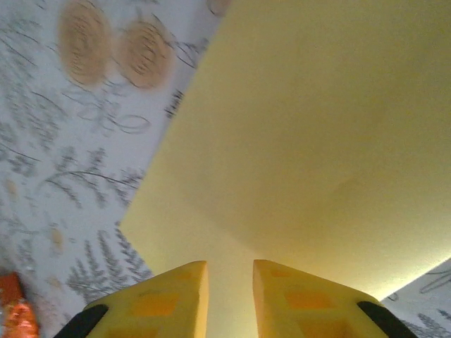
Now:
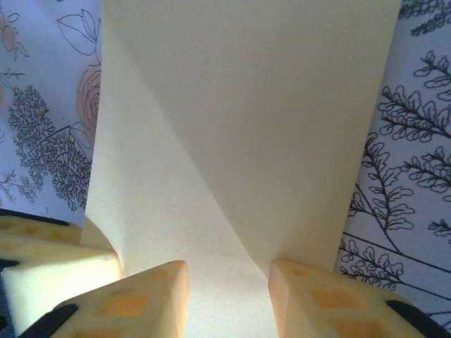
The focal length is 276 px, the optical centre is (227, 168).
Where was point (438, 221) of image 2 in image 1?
out of view
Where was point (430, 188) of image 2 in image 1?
out of view
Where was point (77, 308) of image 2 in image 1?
on the gripper
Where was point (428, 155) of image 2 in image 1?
out of view
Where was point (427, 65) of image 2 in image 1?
out of view
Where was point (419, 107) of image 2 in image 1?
out of view
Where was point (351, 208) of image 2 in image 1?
moved
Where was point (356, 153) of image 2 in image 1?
moved
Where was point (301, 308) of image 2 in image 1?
on the gripper
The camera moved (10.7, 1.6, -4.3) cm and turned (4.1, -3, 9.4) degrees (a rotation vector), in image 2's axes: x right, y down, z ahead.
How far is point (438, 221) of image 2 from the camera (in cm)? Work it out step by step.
In image 1: out of view, so can't triangulate
Depth by eye ~ 6.6 cm
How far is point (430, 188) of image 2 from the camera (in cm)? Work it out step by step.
In image 1: out of view, so can't triangulate
Depth by eye ~ 6.5 cm
